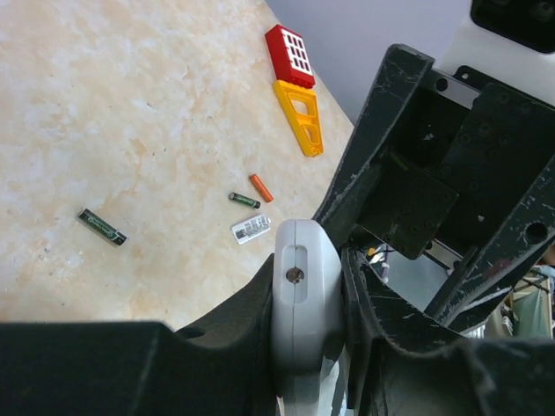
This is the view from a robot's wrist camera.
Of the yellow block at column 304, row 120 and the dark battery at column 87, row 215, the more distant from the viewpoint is the yellow block.
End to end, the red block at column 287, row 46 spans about 101 mm.
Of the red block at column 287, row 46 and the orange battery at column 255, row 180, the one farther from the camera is the red block.
